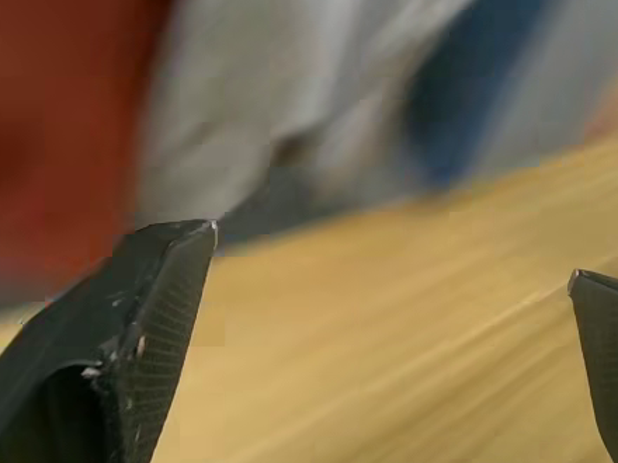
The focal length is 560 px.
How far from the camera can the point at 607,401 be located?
8.8cm

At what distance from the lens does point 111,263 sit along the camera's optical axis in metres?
0.078

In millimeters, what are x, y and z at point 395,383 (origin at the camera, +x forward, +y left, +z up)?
(339, -52, -93)

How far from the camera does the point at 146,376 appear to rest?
0.236 feet

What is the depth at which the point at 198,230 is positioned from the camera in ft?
0.308

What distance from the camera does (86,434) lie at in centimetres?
6.5

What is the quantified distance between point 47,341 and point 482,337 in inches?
13.55

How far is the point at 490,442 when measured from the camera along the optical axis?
1.034 feet

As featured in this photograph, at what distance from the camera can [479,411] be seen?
12.97 inches

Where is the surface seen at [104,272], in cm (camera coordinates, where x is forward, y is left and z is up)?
(7.6, 2.7, -0.6)

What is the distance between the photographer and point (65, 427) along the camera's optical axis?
0.209 feet

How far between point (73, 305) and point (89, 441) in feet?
0.052

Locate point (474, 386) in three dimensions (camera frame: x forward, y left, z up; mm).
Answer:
(342, -102, -97)

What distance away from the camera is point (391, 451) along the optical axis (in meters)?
0.308

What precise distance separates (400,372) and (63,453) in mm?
300
